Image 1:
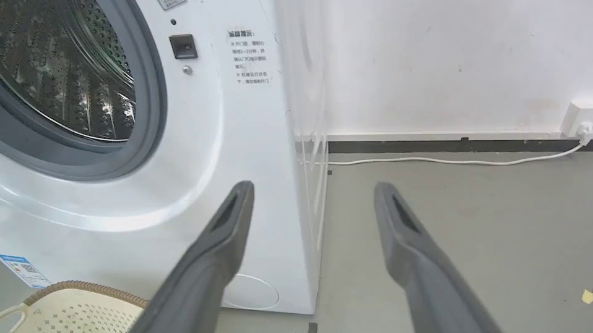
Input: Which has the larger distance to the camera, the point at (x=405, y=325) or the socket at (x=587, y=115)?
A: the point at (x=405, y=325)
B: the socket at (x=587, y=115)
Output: B
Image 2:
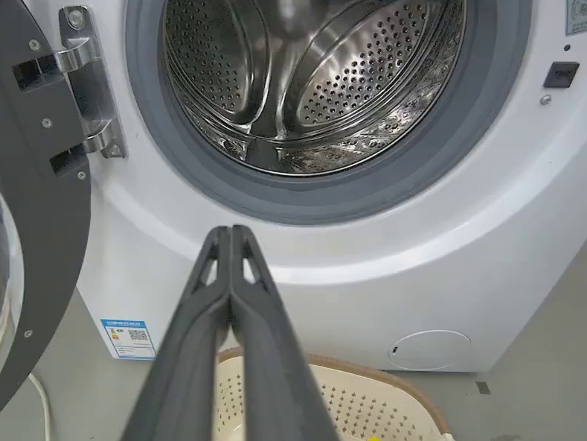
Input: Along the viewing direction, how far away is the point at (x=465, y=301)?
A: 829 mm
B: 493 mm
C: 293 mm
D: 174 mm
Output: B
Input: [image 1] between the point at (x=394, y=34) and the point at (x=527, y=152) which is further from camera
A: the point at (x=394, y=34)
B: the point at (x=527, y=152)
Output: B
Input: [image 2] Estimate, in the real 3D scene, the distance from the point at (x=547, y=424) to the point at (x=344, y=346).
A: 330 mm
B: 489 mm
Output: A
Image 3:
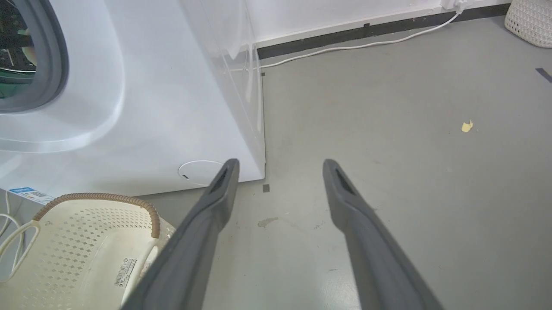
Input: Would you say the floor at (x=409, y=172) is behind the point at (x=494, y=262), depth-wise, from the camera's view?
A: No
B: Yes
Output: B
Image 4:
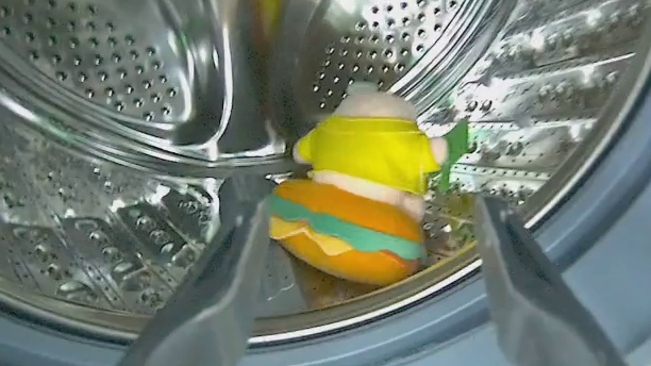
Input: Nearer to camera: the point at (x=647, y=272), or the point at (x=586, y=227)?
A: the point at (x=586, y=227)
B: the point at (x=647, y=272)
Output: B
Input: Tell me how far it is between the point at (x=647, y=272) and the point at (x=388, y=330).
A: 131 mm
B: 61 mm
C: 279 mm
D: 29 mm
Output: A
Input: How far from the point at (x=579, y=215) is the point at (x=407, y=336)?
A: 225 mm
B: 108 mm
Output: B
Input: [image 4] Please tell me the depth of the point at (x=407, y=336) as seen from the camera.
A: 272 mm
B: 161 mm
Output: A
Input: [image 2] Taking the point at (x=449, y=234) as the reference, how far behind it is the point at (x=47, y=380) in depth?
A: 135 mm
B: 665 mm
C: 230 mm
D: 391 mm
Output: A
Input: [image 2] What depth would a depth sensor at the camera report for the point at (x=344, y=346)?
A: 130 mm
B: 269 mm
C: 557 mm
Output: C
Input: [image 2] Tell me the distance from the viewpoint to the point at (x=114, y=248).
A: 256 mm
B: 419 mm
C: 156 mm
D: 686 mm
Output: B
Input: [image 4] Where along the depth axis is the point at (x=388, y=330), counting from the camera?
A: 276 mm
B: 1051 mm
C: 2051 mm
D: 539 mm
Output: A
